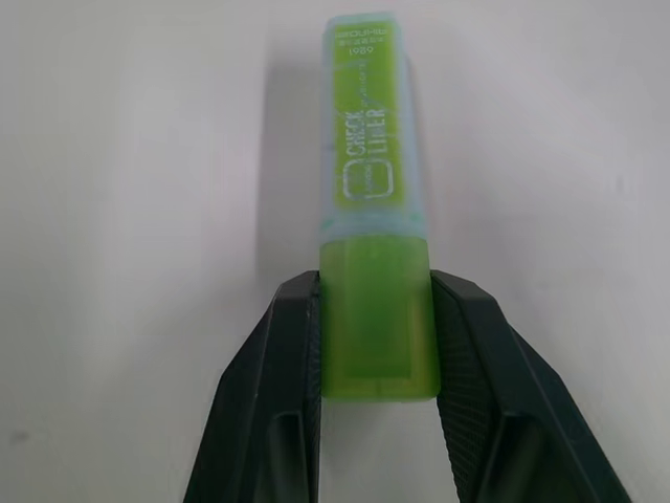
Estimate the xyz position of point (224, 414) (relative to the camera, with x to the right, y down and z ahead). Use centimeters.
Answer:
(-1.5, 2.3, 5.9)

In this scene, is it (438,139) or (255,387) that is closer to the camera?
(255,387)

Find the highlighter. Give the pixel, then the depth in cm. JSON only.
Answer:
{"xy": [373, 210], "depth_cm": 8.9}

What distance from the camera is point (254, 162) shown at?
0.125m

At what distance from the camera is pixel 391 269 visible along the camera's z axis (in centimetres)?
8.5

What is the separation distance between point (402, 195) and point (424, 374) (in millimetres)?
37

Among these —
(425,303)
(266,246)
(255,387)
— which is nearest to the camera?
(255,387)

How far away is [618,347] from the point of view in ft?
0.337

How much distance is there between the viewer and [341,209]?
89 mm

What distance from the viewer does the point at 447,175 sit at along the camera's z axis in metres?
0.121

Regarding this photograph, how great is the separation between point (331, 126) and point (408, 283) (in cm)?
4.2

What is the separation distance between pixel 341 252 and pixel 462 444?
42 mm

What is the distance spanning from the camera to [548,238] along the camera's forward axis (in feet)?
0.377

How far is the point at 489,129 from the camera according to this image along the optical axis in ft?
0.423

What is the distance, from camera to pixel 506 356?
0.208ft

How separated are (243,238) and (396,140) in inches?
1.98

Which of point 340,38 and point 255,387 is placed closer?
point 255,387

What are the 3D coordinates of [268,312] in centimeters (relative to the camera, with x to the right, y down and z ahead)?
(-1.1, 1.1, 7.2)
